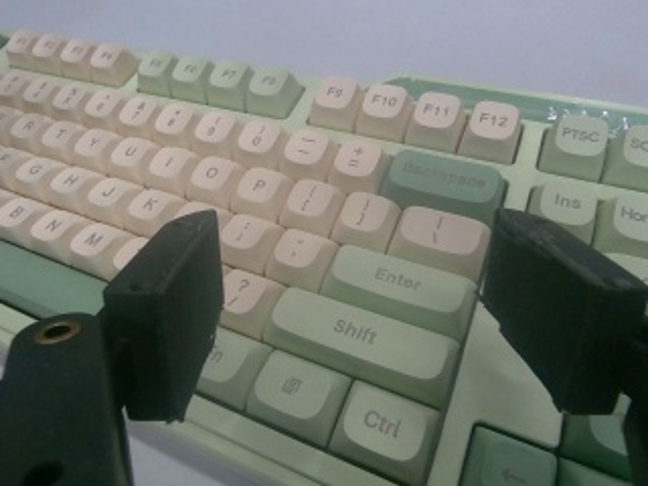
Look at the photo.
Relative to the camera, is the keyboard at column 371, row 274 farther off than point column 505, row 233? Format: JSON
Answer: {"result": true}
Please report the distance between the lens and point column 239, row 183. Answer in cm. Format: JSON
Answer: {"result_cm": 14.9}
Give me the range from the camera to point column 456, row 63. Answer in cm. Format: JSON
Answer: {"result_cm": 23.1}
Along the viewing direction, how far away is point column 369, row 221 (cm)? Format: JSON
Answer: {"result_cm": 13.3}
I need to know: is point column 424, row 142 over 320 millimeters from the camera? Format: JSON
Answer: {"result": false}
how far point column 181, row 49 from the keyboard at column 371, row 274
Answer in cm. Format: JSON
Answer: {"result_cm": 22.1}
